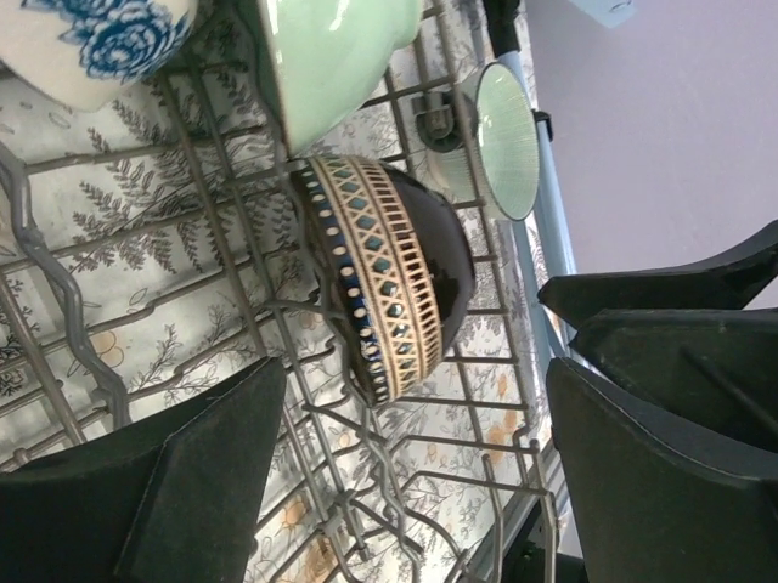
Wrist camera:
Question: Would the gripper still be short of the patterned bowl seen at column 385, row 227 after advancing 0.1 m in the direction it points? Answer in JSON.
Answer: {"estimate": false}

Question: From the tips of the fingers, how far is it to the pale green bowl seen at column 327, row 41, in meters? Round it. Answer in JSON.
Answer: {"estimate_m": 0.11}

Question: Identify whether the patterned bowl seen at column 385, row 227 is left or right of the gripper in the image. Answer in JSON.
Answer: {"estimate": "left"}

